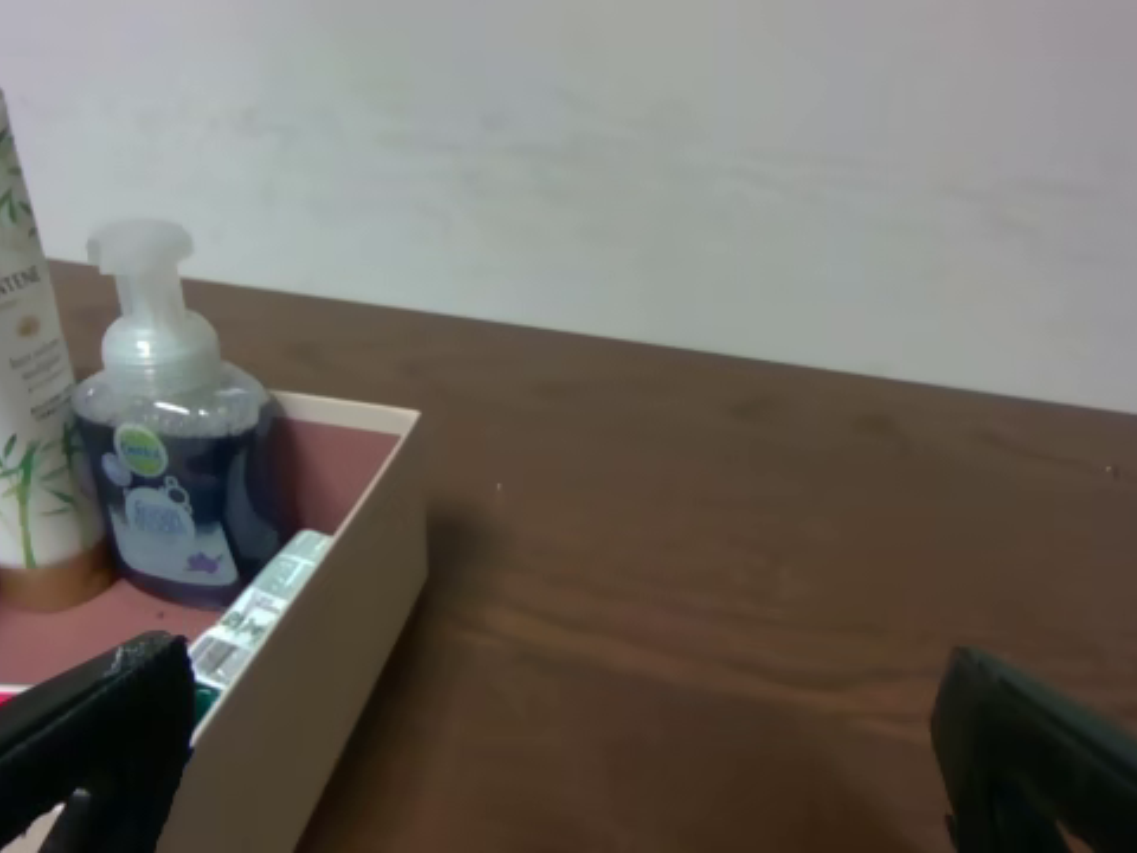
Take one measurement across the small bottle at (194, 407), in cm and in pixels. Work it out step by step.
Actual size ≈ 7.4 cm
Opposite edges: (83, 439), (263, 388)
Size in pixels = √((263 - 83)² + (439 - 388)²) = 187 px
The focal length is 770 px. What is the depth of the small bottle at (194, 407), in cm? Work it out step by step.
Depth = focal length · actual size / size in pixels = 770 · 7.4 / 187 = 30.5 cm
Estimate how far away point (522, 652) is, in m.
0.332
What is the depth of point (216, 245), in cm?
67.9
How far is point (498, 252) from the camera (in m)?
0.614
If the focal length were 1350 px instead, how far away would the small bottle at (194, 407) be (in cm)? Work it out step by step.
Depth = focal length · actual size / size in pixels = 1350 · 7.4 / 187 = 53.4 cm
